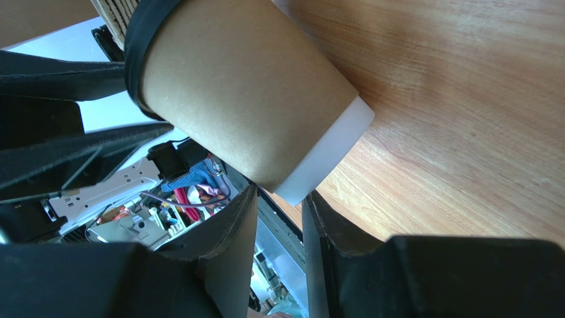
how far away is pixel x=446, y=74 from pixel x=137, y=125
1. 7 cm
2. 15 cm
2
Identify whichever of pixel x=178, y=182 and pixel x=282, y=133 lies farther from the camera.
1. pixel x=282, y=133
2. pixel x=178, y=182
2
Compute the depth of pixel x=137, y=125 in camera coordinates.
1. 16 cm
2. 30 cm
1
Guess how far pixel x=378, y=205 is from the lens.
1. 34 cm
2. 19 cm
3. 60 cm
2
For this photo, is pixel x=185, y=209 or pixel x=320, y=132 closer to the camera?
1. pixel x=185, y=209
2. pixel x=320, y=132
2
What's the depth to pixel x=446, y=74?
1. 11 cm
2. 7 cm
1
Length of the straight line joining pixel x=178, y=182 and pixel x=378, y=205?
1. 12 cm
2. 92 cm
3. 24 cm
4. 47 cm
2
